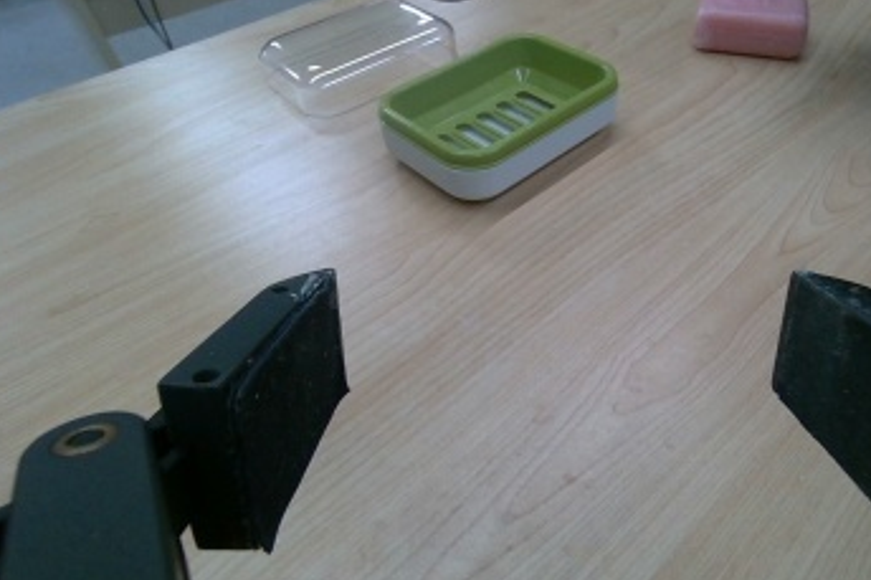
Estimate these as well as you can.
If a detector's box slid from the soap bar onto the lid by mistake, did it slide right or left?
left

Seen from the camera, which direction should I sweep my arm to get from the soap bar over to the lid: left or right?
left

